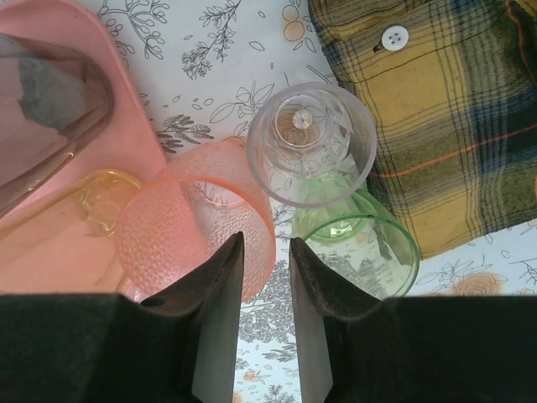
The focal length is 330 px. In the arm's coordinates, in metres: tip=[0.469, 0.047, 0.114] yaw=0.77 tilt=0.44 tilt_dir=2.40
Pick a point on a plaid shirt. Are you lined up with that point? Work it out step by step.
Plaid shirt: pixel (445, 126)
Spot straight below the gripper: (271, 169)
Gap right in the picture ~ 0.098 m
Gap up in the picture ~ 0.041 m
Picture right, in the arm's axes = (cos(yaw), sin(yaw)) = (cos(0.77), sin(0.77)) = (0.718, 0.696)
Picture up, in the arm's axes = (-sin(yaw), cos(yaw)) = (-0.696, 0.718)
Move = gap right * picture right + gap up * picture up = 0.098 * (0.718, 0.696) + 0.041 * (-0.696, 0.718) = (0.042, 0.098) m
Target = tip + move = (0.469, 0.047) + (0.042, 0.098) = (0.511, 0.145) m
Distance to move = sqrt(0.042**2 + 0.098**2) = 0.107 m
Lined up (within 0.02 m)? 0.107 >= 0.02, so no
